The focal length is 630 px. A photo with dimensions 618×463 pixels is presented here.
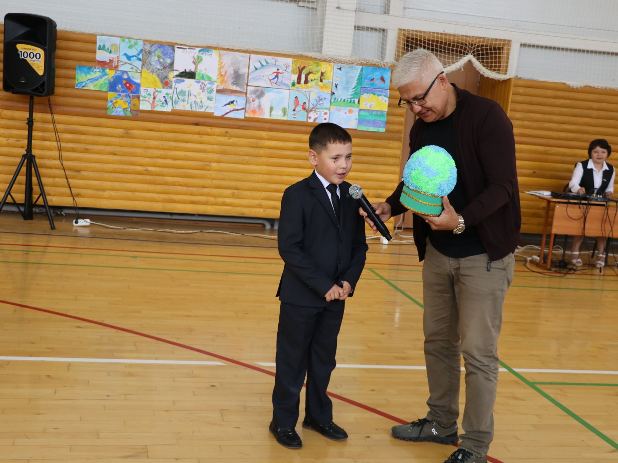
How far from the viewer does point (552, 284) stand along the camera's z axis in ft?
19.9

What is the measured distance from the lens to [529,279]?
6.28 m

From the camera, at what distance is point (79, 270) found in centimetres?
503

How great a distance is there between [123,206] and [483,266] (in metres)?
5.88

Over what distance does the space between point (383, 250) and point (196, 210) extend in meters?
2.29

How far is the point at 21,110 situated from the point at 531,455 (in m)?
6.56

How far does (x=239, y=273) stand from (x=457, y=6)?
15.5 feet

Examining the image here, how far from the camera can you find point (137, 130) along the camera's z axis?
731cm

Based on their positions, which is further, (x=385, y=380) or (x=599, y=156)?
(x=599, y=156)

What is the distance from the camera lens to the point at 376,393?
3118 millimetres

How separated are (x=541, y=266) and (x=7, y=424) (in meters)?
5.80

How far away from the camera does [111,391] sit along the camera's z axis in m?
2.85

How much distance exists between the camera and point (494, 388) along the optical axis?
229 centimetres

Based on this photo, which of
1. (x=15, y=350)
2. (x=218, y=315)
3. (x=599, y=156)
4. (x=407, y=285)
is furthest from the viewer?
(x=599, y=156)

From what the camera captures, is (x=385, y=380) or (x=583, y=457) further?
(x=385, y=380)

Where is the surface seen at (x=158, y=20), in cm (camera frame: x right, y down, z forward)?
(-176, -248, 733)

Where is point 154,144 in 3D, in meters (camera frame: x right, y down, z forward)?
(-1.82, -1.03, 7.37)

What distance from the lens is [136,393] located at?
9.35 ft

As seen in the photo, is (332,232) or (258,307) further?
(258,307)

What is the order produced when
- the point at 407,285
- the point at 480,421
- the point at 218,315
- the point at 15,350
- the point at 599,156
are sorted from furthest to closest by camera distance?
the point at 599,156 → the point at 407,285 → the point at 218,315 → the point at 15,350 → the point at 480,421

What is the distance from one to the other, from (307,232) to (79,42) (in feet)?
18.7

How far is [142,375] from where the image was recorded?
3071mm

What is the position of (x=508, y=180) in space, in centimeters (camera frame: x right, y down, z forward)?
(70, -18, 221)
